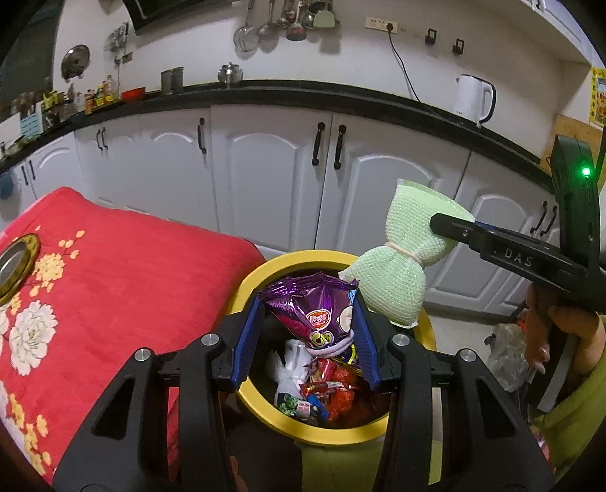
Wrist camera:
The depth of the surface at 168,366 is 6.3 cm.
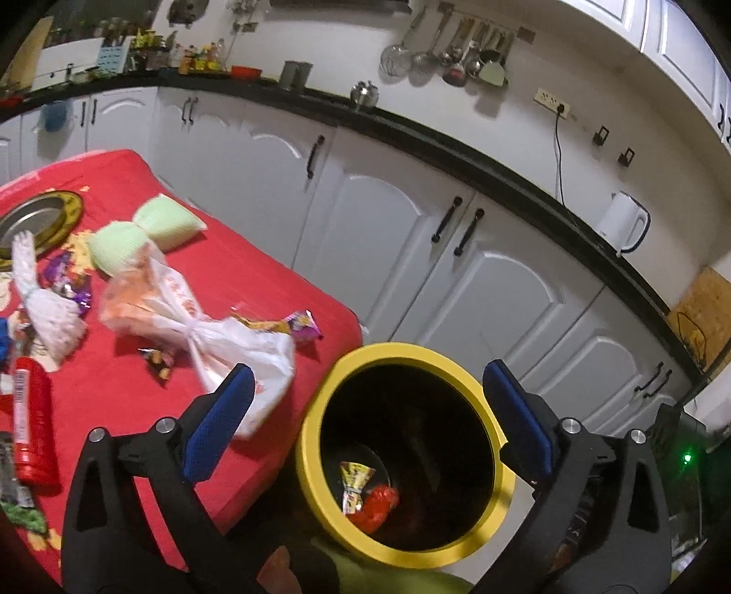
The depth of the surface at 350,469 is 41.2 cm.
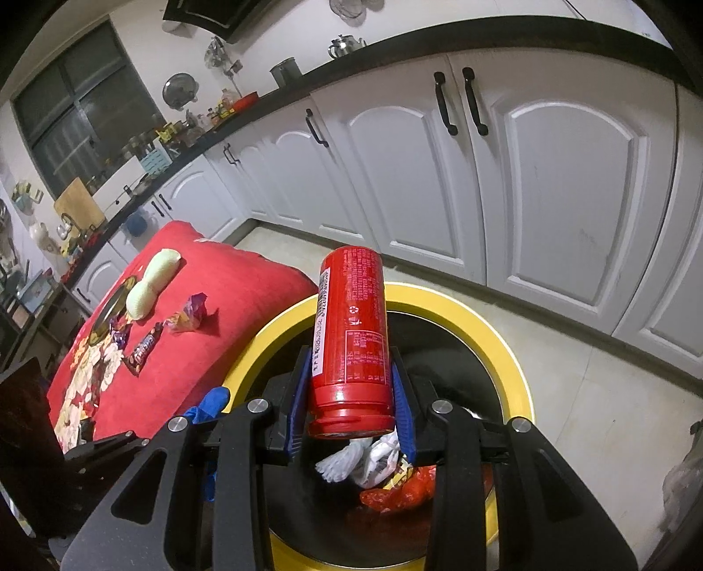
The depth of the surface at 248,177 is 125.0 cm.
